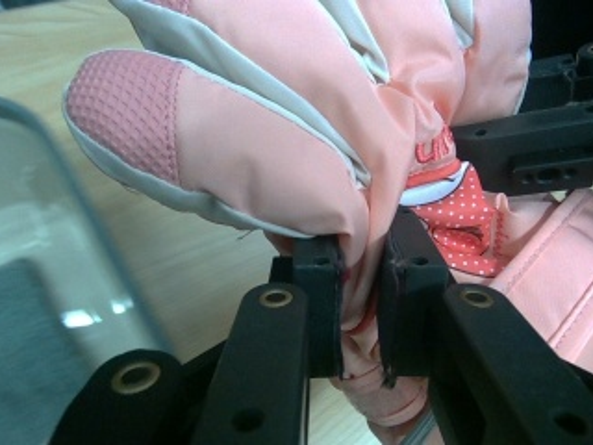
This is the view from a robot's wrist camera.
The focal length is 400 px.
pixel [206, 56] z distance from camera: 0.07 metres.
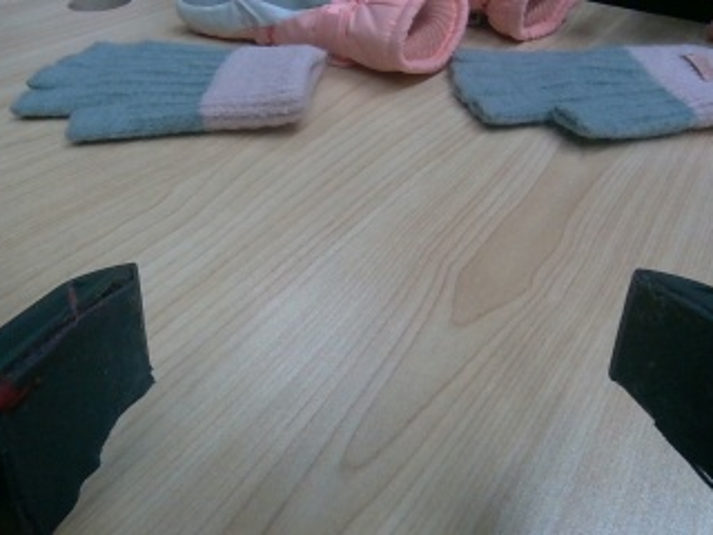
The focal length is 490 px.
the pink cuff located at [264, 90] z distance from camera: 0.23 metres.
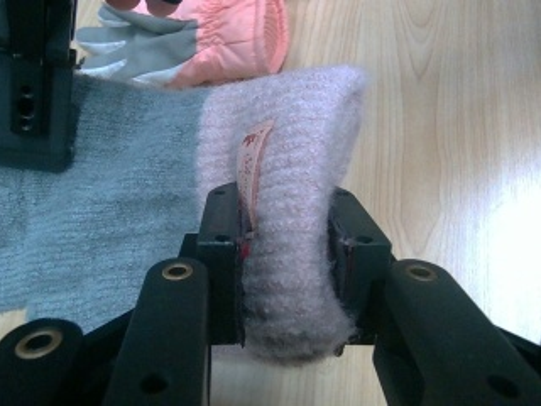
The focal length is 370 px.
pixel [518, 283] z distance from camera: 0.20 metres.
